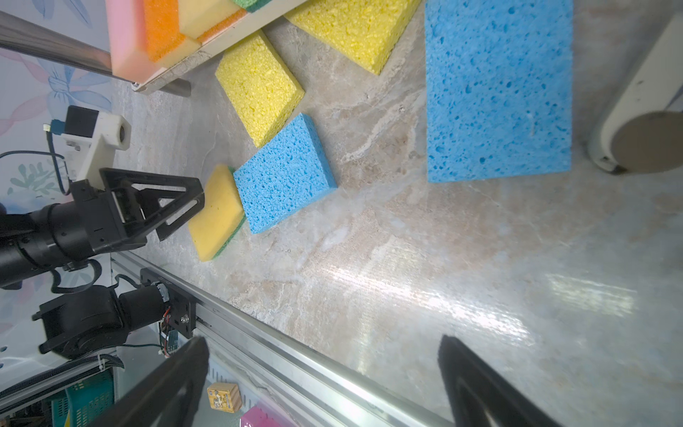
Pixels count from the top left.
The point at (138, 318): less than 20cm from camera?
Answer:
No
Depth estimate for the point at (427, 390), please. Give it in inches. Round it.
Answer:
~8in
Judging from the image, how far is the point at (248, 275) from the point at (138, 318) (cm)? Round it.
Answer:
~24cm
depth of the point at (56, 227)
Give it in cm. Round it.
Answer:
~22cm
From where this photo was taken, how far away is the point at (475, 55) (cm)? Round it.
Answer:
~16cm
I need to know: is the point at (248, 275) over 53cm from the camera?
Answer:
No
